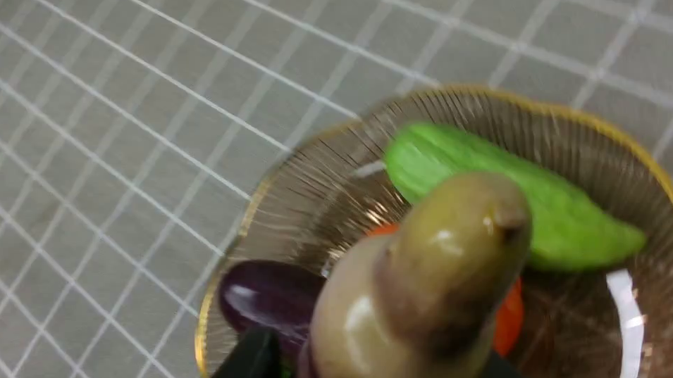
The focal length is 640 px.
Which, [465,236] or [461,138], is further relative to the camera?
[461,138]

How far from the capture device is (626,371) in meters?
0.26

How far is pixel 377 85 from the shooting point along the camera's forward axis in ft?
1.13

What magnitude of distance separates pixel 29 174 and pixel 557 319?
34.5 cm

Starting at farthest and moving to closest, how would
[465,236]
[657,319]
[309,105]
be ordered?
[309,105], [657,319], [465,236]

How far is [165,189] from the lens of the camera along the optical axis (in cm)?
37.6

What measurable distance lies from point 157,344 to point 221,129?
0.13 meters

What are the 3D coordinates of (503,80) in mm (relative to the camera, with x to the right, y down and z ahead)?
(82, -53, 317)

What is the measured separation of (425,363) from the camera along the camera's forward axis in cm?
7.6

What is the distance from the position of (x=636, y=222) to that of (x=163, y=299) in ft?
0.79

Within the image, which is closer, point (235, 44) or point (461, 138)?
point (461, 138)

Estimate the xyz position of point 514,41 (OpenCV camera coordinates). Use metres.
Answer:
(0.089, -0.073, 0.323)

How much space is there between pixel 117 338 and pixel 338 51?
0.676ft

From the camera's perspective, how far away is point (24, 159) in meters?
0.44

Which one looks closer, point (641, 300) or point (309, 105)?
point (641, 300)

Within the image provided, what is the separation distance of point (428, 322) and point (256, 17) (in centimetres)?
35.1

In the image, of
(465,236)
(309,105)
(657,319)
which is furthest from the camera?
(309,105)

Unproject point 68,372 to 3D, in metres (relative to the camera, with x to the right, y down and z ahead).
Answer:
(-0.156, 0.108, 0.369)

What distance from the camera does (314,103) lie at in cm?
35.6

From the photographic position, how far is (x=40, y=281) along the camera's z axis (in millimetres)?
396

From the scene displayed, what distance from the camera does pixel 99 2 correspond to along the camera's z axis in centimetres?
46.3

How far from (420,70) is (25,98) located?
292mm

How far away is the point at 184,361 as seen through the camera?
0.33m
